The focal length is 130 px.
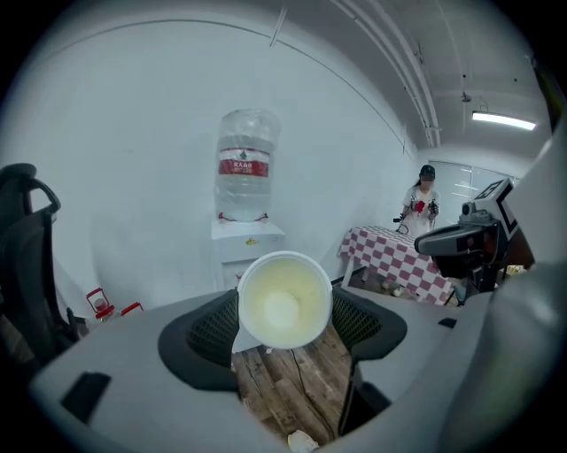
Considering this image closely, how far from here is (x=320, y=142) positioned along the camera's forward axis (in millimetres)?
812

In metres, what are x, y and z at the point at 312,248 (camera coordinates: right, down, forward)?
(0.225, 0.178, 1.049)

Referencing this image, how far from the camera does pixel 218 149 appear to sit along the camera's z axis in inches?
17.08

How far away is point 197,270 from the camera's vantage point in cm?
64.9

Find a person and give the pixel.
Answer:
[421, 206]

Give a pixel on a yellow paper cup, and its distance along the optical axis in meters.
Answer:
(283,300), 0.096 meters

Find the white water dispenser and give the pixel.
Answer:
[246,245]

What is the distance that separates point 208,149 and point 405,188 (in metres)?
2.927

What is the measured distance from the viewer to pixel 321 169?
2.880 ft

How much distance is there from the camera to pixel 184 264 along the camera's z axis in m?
0.606

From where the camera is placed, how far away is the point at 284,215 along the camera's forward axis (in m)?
0.841

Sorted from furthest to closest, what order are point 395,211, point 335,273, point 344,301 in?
point 395,211
point 335,273
point 344,301

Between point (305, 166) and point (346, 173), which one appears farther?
point (346, 173)

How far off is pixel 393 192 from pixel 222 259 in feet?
7.394

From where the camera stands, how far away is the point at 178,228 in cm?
55.2

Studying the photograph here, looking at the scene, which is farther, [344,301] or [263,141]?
[263,141]

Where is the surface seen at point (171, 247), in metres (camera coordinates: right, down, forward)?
(-0.567, 0.107, 0.552)

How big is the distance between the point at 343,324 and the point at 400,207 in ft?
9.297

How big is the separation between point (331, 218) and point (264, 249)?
0.735m

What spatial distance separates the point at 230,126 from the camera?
1.284 feet
